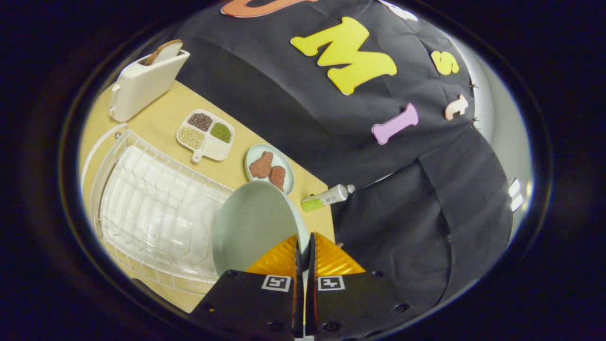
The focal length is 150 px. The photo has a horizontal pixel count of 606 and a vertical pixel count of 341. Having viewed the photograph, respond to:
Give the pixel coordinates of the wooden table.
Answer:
(159, 121)

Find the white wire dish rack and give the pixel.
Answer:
(155,208)

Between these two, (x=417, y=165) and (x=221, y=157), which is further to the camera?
(x=417, y=165)

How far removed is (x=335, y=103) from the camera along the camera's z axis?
0.554 metres

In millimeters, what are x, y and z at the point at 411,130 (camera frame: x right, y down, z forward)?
(587, -287, 678)

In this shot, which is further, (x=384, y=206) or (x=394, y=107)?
(x=384, y=206)

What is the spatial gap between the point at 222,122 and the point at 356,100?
527mm

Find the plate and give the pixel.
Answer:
(253,227)

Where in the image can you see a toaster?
[142, 83]

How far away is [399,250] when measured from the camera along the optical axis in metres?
0.715

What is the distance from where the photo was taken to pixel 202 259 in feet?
0.665

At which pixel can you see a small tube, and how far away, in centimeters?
(327, 198), 50.1 centimeters

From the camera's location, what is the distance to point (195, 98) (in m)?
0.367

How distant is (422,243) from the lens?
0.645 meters

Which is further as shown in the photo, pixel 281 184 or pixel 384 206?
pixel 384 206

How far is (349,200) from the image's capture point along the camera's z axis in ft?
3.560

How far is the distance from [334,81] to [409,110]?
42.4cm

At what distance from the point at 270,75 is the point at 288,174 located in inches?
17.32

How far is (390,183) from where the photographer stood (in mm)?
949

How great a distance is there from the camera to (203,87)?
0.381 meters

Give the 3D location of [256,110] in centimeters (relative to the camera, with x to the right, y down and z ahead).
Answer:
(-20.3, -29.4, 53.5)

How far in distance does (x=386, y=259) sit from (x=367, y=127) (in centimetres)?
92.4
